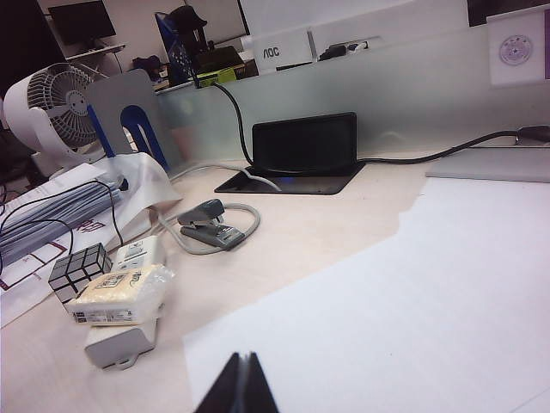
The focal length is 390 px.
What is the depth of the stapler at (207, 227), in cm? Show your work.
True size: about 7.0 cm
Edges: (194, 208), (223, 249)
Size in pixels = sqrt((223 - 194)^2 + (249 - 208)^2) = 50 px
Distance = focal length * true size / size in pixels = 390 * 7.0 / 50 = 54.6 cm
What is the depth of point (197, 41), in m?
2.321
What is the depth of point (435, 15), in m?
0.632
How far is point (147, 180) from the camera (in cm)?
69.0
